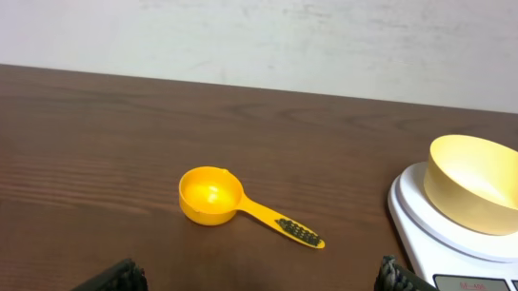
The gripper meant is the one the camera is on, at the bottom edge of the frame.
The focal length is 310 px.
* **lateral correction for the white scale @ 496,272:** Right by 8.3 in.
* **distance, fingertips to the yellow scoop @ 213,196:** 9.4 in.
* **the pale yellow bowl @ 490,188 left-right relation to gripper:** Right.
* **approach-axis distance from the fingertips to the pale yellow bowl @ 490,188:** 9.0 in.
